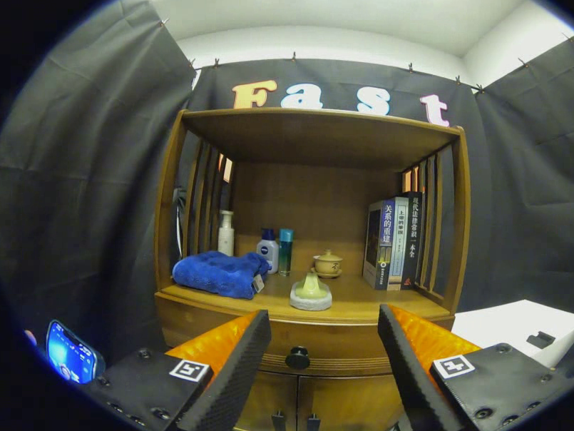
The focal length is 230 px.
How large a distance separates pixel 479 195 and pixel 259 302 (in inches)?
47.45

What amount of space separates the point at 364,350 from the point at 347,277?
12.83 inches

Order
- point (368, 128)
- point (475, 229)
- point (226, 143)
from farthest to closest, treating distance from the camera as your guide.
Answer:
point (475, 229)
point (226, 143)
point (368, 128)

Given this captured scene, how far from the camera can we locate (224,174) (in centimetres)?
67.5

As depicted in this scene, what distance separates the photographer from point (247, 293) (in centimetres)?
40.4

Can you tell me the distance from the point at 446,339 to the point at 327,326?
27.9 centimetres

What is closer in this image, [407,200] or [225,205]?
[407,200]

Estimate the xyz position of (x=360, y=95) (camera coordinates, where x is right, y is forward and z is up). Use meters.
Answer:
(0.362, 1.047, 0.740)

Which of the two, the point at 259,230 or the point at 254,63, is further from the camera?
the point at 254,63

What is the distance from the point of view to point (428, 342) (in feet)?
0.261

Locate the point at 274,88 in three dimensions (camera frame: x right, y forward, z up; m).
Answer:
(-0.098, 1.082, 0.778)

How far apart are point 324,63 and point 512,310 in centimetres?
167.8

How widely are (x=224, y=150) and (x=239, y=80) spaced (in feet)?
2.802

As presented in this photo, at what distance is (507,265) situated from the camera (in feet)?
2.721

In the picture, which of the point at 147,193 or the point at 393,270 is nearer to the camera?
the point at 393,270

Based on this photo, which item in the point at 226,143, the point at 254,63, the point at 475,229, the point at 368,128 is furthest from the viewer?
the point at 254,63

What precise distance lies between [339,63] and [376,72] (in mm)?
228

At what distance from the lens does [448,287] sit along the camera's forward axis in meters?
0.333

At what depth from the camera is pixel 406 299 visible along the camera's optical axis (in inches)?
16.38

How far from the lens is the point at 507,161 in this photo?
85.4 centimetres

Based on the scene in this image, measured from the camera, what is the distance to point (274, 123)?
0.431 m

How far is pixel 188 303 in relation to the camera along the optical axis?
36.1cm

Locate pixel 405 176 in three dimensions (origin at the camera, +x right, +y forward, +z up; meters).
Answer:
(0.362, 0.649, 0.141)
